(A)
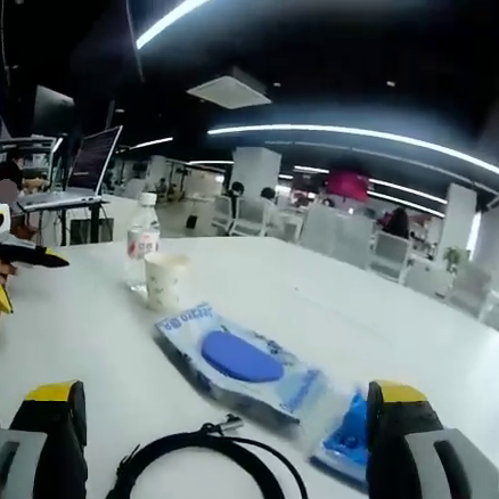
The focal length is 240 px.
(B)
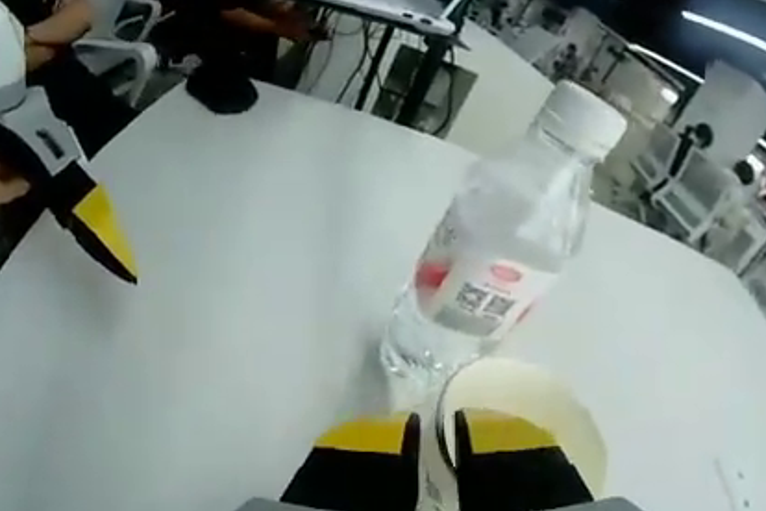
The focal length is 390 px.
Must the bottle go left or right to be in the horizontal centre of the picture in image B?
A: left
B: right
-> A: left
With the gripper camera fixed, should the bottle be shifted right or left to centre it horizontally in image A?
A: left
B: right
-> B: right
